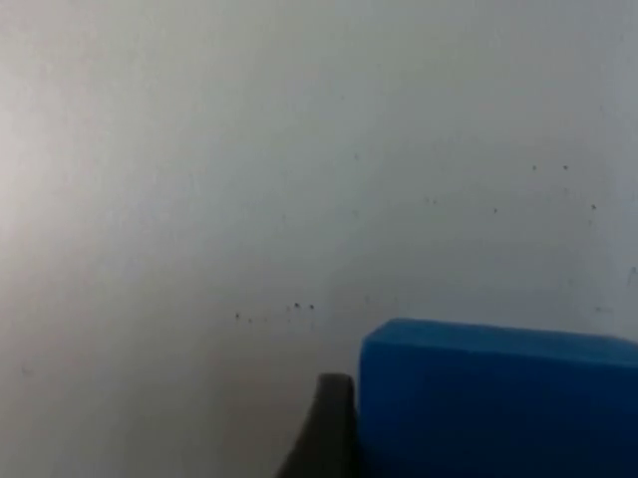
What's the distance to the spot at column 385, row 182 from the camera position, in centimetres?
Approximately 14.7 cm.

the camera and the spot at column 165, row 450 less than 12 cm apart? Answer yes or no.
No

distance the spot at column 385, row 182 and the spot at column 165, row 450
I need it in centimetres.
That's roughly 8.7 cm.

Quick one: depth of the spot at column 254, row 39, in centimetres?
Depth: 15.7 cm.

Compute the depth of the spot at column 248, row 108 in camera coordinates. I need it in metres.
Depth: 0.157 m.

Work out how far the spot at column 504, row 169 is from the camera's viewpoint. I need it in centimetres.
That's 14.1 cm.

